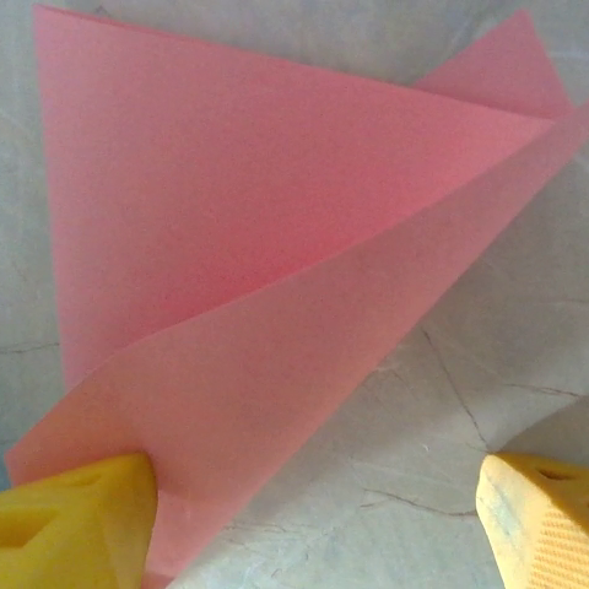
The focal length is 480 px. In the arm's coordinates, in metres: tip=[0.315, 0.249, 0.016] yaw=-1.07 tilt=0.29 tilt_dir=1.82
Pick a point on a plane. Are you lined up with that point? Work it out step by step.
Plane: at (269, 246)
Going straight down, the gripper lands at: (329, 452)
Gap right in the picture: about -0.008 m
Gap up in the picture: about 0.046 m
Picture right, in the arm's axes = (cos(yaw), sin(yaw)) = (cos(-1.07), sin(-1.07)) = (0.480, -0.877)
Picture up, in the arm's axes = (-sin(yaw), cos(yaw)) = (0.877, 0.480)
Move = gap right * picture right + gap up * picture up = -0.008 * (0.480, -0.877) + 0.046 * (0.877, 0.480) = (0.037, 0.029) m
Goal = tip + move = (0.315, 0.249) + (0.037, 0.029) = (0.352, 0.278) m
Length of the move = sqrt(0.037^2 + 0.029^2) = 0.047 m
Lined up (within 0.02 m)? 0.047 >= 0.02, so no
